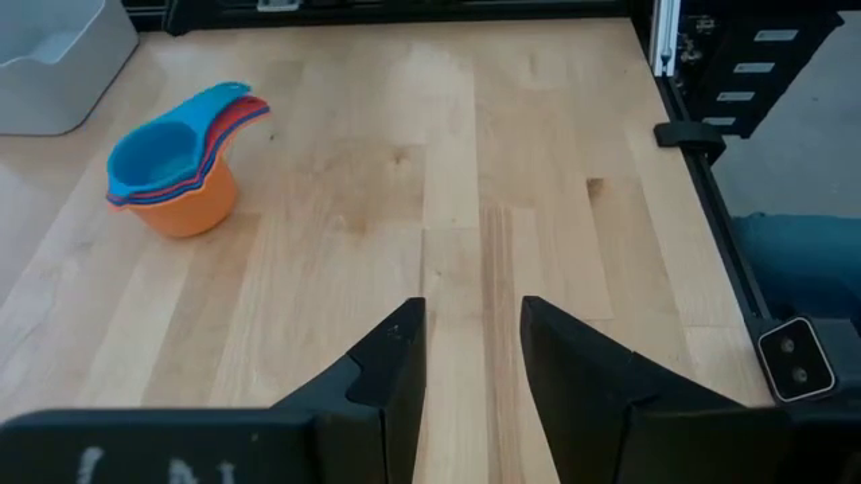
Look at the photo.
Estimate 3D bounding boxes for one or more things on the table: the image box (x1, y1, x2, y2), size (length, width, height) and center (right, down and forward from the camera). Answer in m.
orange measuring cup: [108, 97, 269, 237], [0.137, 0.042, 0.061], [-0.176, -0.053, 0.360] m

